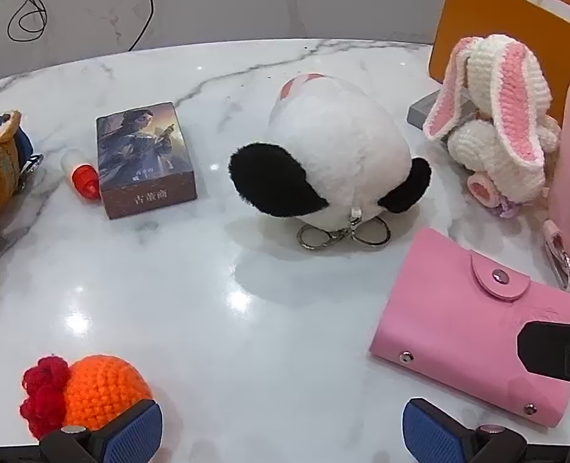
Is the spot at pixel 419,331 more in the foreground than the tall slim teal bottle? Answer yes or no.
I can't tell, because I don't see any tall slim teal bottle.
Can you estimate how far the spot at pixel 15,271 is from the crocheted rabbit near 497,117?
Just about 28.9 cm.
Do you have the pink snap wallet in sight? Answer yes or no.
Yes.
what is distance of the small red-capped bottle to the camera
The small red-capped bottle sits about 27.2 cm away.
